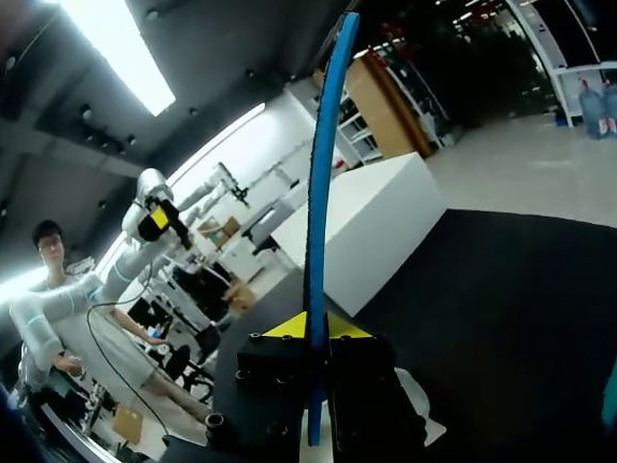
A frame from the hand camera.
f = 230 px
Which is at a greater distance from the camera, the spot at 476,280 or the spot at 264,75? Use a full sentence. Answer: Of the two, the spot at 476,280 and the spot at 264,75, the farther is the spot at 264,75.
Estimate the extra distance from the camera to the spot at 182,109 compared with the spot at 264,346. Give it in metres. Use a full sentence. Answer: The depth of the spot at 182,109 exceeds that of the spot at 264,346 by 3.39 m.
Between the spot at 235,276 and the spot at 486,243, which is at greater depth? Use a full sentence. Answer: Given the spot at 235,276 and the spot at 486,243, the farther one from the lens is the spot at 235,276.
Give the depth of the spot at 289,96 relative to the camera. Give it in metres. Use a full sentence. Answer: The spot at 289,96 has a depth from the camera of 4.53 m.
